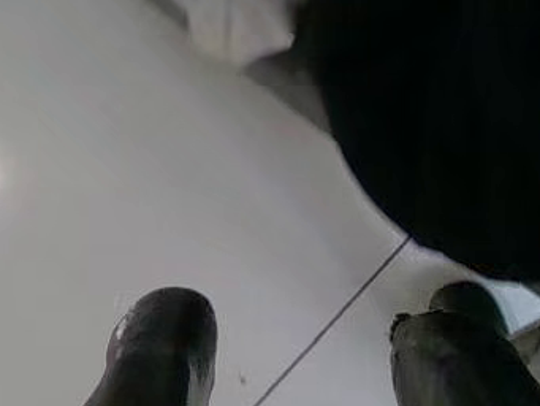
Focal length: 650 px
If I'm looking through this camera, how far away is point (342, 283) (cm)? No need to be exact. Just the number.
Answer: 67
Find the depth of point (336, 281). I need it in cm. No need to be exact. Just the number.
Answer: 67
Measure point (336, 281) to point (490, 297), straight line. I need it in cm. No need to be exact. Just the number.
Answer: 16
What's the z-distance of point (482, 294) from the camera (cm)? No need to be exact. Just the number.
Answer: 65
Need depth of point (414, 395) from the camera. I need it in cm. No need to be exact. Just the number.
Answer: 9
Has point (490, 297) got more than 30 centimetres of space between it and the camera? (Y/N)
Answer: Y
